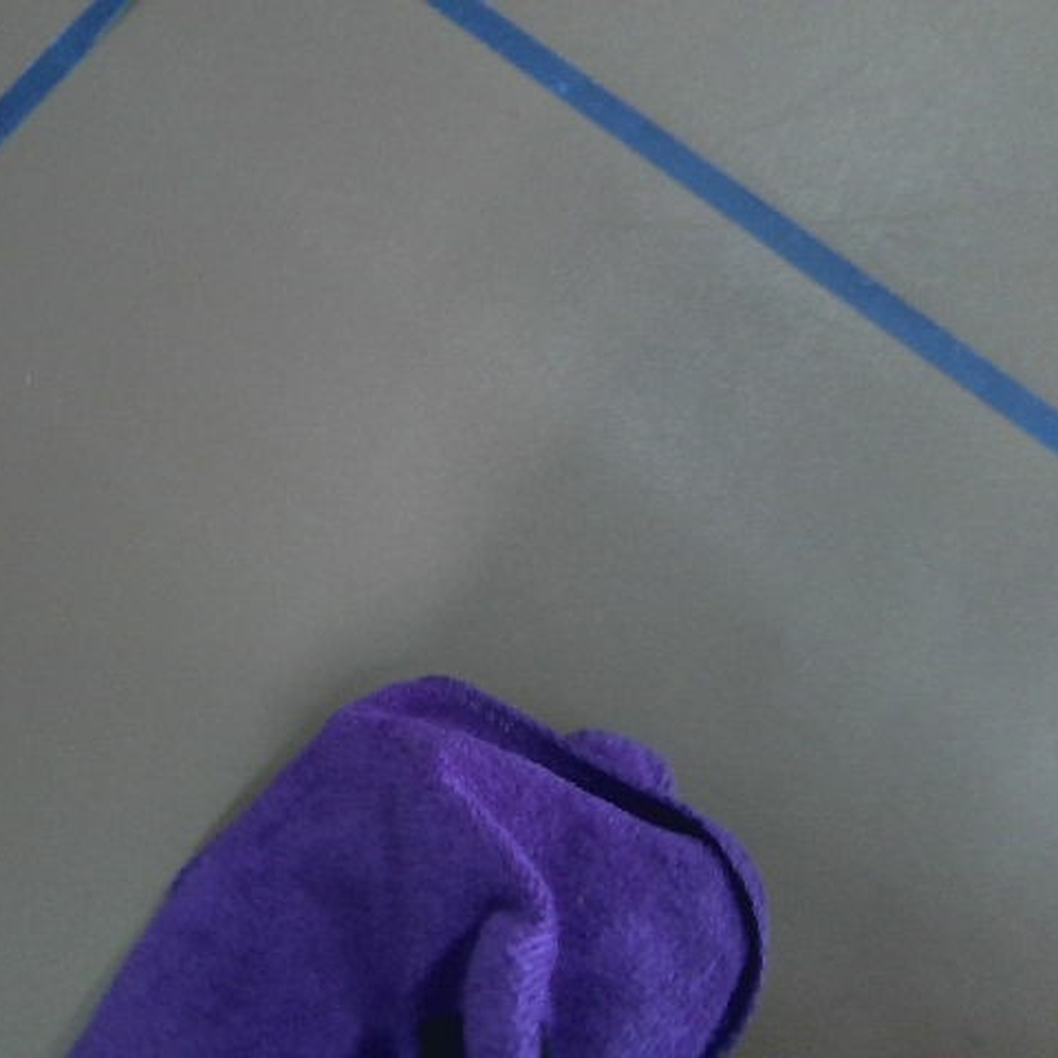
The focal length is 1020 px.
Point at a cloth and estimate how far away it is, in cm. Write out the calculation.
Pixel: (580, 942)
Opposite edges: (188, 867), (750, 867)
Span in pixels = 750 - 188 = 562 px
Real span ≈ 13.1 cm
Distance = focal length * real span / span in pixels = 1020 * 13.1 / 562 = 23.8 cm
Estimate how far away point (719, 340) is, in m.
0.270
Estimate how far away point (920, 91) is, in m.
0.283
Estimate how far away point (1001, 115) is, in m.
0.283
